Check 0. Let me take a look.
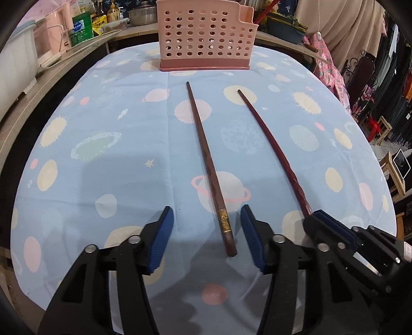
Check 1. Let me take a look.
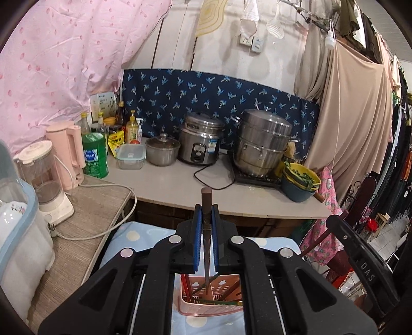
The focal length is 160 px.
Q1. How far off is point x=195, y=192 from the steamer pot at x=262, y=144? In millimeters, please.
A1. 385 millimeters.

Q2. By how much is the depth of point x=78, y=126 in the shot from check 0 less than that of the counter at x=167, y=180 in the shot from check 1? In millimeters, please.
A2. 539 millimeters.

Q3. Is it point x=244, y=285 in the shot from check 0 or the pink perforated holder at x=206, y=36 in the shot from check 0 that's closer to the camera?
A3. Point x=244, y=285 in the shot from check 0.

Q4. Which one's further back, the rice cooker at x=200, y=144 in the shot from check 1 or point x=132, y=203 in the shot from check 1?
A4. The rice cooker at x=200, y=144 in the shot from check 1.

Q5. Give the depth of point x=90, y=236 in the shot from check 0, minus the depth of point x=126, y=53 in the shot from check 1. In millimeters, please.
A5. -615 millimeters.

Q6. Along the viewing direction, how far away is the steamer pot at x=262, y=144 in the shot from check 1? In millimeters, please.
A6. 716 millimeters.

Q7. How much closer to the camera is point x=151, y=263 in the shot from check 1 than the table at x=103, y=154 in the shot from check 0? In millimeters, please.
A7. 88 millimeters.

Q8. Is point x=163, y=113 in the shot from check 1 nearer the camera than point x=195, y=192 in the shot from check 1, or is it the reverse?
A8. Point x=195, y=192 in the shot from check 1.

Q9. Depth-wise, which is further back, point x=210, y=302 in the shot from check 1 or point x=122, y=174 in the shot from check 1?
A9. Point x=122, y=174 in the shot from check 1.

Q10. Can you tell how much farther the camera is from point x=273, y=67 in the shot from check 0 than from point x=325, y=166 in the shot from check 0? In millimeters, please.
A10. 149 millimeters.

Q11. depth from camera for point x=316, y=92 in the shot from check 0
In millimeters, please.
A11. 272 millimeters.

